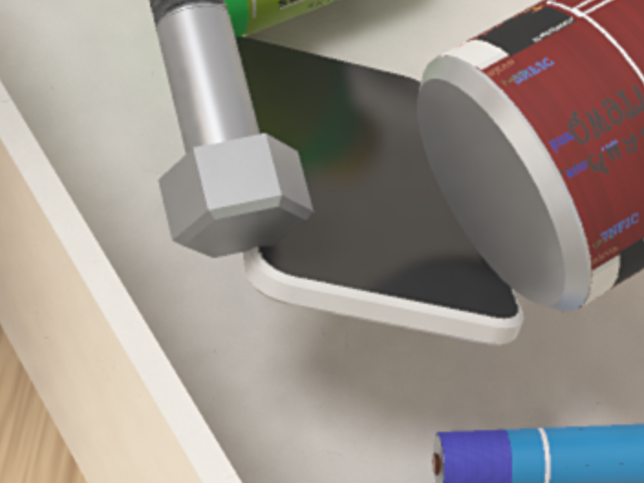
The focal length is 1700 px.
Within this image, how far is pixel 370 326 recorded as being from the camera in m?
0.52

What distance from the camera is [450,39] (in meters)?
0.59

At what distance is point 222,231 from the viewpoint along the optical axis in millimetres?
419

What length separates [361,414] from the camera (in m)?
0.51

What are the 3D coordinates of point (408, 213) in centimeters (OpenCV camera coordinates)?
(2.4, -0.8, 47.9)

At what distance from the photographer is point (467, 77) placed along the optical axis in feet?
1.36

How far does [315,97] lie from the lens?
1.741 ft

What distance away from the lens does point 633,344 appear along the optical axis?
20.77 inches

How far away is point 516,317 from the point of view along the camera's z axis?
17.50 inches

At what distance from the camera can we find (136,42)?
1.902 ft
